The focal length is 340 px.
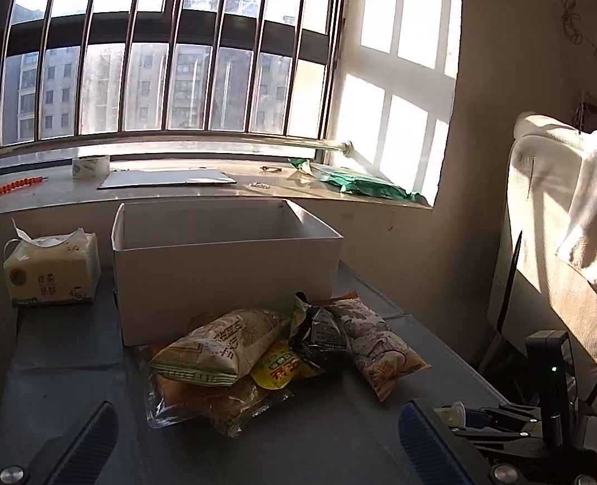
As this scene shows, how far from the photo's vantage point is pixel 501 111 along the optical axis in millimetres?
830

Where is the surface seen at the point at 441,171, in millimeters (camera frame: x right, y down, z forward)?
(371, -194, 821)

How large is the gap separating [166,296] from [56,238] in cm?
22.6

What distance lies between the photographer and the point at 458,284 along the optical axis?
102.2 centimetres

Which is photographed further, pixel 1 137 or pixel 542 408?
pixel 1 137

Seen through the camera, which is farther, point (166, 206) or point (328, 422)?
point (166, 206)

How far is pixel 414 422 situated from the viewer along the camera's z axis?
0.093m

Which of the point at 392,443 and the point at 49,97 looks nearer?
the point at 392,443

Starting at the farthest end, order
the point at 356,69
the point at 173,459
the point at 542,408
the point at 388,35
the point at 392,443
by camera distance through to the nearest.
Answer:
the point at 356,69 → the point at 388,35 → the point at 392,443 → the point at 173,459 → the point at 542,408

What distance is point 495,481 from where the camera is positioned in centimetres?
5.8

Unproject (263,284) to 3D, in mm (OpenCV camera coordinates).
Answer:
(-43, 50, 406)

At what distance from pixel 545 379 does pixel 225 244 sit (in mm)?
328

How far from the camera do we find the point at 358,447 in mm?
266

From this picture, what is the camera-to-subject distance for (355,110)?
1.114 metres

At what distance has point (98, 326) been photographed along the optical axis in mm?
365

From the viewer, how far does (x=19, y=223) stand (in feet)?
1.395

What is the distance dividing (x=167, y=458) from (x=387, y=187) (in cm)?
77.9

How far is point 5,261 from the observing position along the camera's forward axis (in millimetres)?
339

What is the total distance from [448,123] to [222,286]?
2.376 ft

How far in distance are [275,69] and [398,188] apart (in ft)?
1.773

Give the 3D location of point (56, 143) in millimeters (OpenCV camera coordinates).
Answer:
(-650, -309, 748)

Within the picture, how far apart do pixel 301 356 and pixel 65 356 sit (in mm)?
266

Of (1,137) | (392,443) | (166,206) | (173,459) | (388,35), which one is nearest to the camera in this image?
(173,459)
